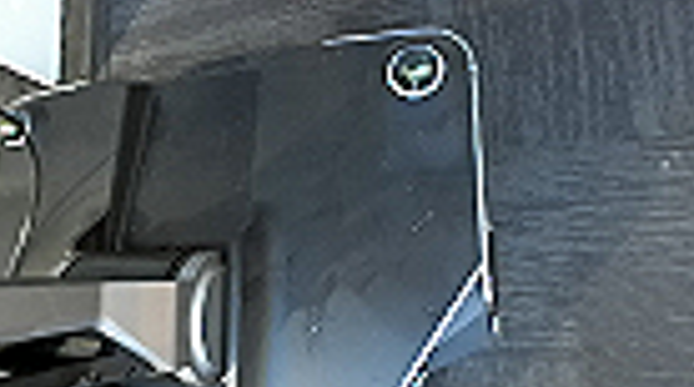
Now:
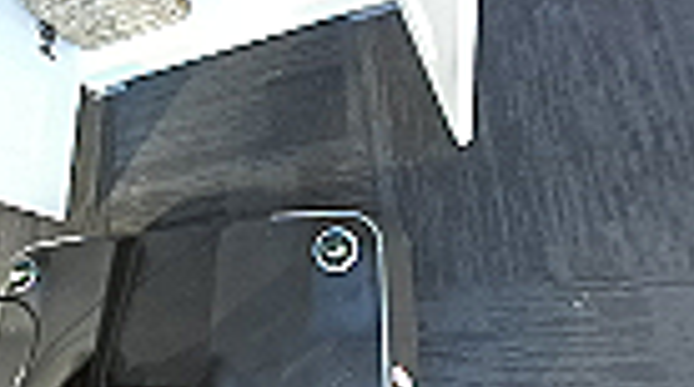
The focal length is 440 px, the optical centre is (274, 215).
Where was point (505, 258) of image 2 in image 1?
[582, 116]
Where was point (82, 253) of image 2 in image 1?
[87, 100]
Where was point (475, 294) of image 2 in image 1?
[542, 157]
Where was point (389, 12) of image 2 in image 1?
out of view
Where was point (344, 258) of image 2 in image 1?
[427, 80]
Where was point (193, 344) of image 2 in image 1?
[229, 197]
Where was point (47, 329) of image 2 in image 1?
[49, 190]
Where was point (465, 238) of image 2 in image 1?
[534, 95]
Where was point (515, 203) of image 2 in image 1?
[599, 52]
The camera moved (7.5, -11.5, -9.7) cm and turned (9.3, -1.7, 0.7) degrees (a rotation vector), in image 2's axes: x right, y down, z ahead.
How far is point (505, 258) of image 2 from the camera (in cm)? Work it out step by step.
Match in image 1: (582, 116)
Lens distortion: small
With the camera's turn undone = (582, 116) rotated by (-9.3, 1.7, -0.7) degrees = (593, 184)
Parallax in x = 593 - 505 = 88 px
Pixels from centre = 593 - 274 = 319 px
Depth = (focal length * move right - pixels from centre * move ahead) / parallax = (440 * 7.5 - 319 * (-9.7)) / 88 = (3300 - (-3094.3)) / 88 = 6394.3 / 88 = 72.7 cm
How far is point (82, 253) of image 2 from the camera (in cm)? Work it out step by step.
Match in image 1: (87, 100)
Lens distortion: small
With the camera's turn undone = (87, 100) rotated by (-9.3, 1.7, -0.7) degrees = (106, 177)
Parallax in y = 177 - 253 = -76 px
Pixels from centre = 177 - 215 = -38 px
Depth = (focal length * move down - pixels from centre * move ahead) / parallax = (440 * (-11.5) - (-38) * (-9.7)) / (-76) = (-5060 - 368.6) / (-76) = -5428.6 / (-76) = 71.4 cm
